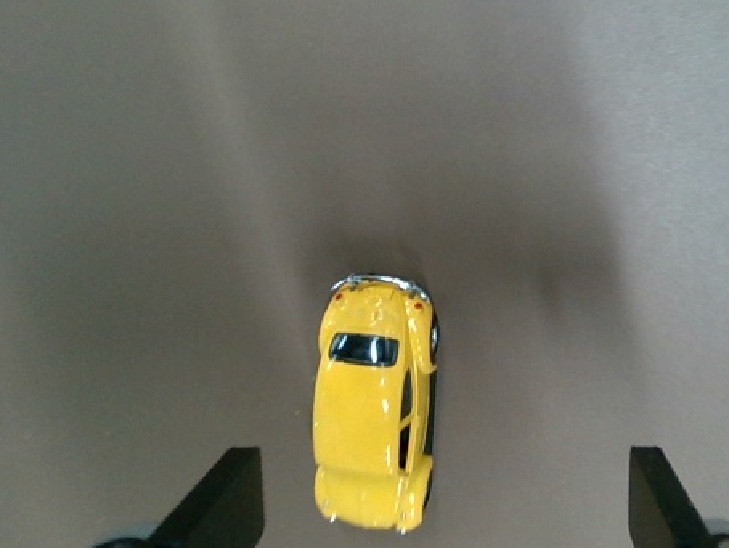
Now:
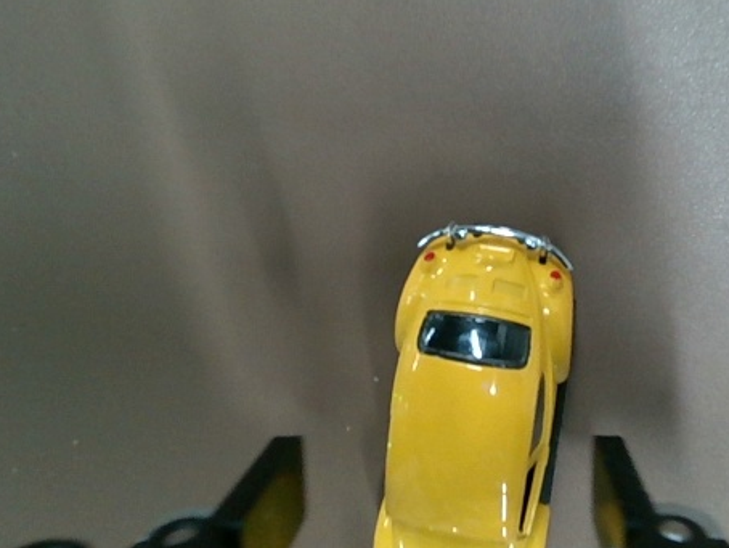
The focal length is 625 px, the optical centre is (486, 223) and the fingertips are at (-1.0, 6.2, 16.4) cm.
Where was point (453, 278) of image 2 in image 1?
[353, 311]
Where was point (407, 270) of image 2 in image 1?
[325, 305]
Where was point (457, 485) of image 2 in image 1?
[358, 444]
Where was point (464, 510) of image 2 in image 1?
[364, 459]
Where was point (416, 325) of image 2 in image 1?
[330, 342]
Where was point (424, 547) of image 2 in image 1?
[346, 487]
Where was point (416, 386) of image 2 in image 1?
[330, 382]
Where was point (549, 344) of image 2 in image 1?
[414, 349]
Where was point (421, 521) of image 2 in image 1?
[342, 471]
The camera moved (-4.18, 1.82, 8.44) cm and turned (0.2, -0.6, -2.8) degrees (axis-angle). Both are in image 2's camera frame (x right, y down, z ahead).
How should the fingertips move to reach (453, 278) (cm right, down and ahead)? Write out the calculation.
In image 1: (353, 311)
Lens distortion: small
With the camera's turn undone = (353, 311) rotated by (-0.2, 0.6, 2.8) degrees = (356, 307)
Shift in x = 356 − 453 = -97 px
Pixels from centre = 356 − 486 = -130 px
Depth = (focal length × move right − pixels from centre × move ahead) / shift = (625 × (-4.18) − (-130) × 8.44) / (-97) = (-2612.5 − (-1097.2)) / (-97) = -1515.3 / (-97) = 15.6 cm
Right of the camera = (x − centre x) × depth / focal length = (453 − 486) × 15.6 / 625 = -0.8 cm
Down from the camera = (y − centre y) × depth / focal length = (278 − 223) × 15.6 / 625 = 1.4 cm
Offset = (right, down, depth) − fingertips = (-0.8, 1.4, 15.6) − (-1.0, 6.2, 16.4) = (0.2, -4.8, -0.8) cm
Would closing now pinch that exact spot? no
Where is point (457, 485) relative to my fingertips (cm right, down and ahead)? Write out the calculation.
In image 1: (358, 444)
Lens distortion: small
With the camera's turn undone = (358, 444) rotated by (-0.2, 0.6, 2.8) degrees = (354, 440)
Shift in x = 354 − 457 = -103 px
Pixels from centre = 354 − 486 = -132 px
Depth = (focal length × move right − pixels from centre × move ahead) / shift = (625 × (-4.18) − (-132) × 8.44) / (-103) = (-2612.5 − (-1114.08)) / (-103) = -1498.42 / (-103) = 14.5 cm
Right of the camera = (x − centre x) × depth / focal length = (457 − 486) × 14.5 / 625 = -0.7 cm
Down from the camera = (y − centre y) × depth / focal length = (485 − 223) × 14.5 / 625 = 6.1 cm
Offset = (right, down, depth) − fingertips = (-0.7, 6.1, 14.5) − (-1.0, 6.2, 16.4) = (0.3, -0.1, -1.9) cm
Would closing now pinch that exact spot? yes
